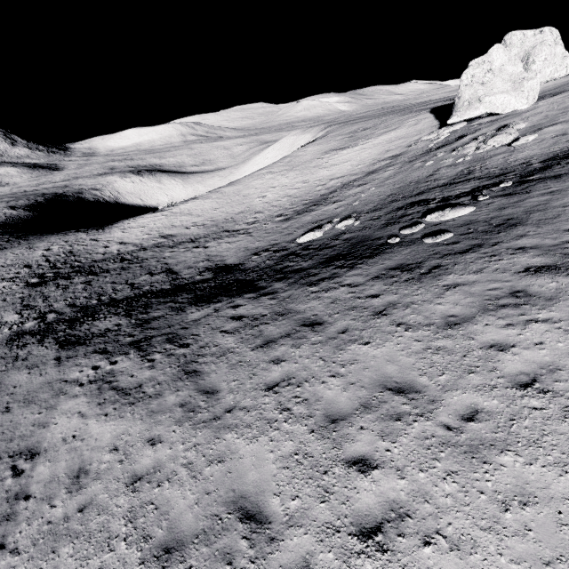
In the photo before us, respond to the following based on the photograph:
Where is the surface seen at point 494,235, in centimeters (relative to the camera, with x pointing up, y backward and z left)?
(184, -1061, -784)

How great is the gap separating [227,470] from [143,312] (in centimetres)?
1352

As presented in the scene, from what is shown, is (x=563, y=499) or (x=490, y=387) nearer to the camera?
(x=563, y=499)

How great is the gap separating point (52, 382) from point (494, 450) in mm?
16792

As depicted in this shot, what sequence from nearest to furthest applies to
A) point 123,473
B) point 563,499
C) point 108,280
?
point 563,499, point 123,473, point 108,280

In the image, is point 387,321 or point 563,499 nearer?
point 563,499

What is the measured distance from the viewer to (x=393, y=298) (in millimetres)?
9680

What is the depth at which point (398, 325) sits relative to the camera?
333 inches

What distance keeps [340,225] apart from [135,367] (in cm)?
1476

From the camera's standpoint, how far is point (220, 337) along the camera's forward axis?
472 inches

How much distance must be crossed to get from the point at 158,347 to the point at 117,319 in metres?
6.67

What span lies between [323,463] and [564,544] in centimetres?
370

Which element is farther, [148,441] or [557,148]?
[557,148]

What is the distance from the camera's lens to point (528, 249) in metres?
9.10

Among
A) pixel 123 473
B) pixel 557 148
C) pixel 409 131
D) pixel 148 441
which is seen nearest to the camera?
pixel 123 473

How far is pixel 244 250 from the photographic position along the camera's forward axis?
2436 centimetres

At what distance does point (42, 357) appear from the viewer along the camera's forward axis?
51.6 feet

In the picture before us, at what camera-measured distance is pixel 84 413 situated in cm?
1048

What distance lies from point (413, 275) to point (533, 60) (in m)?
40.3

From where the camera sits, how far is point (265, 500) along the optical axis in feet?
19.2

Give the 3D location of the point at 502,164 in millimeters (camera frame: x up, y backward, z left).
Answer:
(7211, -17156, -13162)

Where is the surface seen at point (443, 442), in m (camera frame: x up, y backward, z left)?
(-3.04, -5.48, -3.06)

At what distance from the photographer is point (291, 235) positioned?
23516 mm
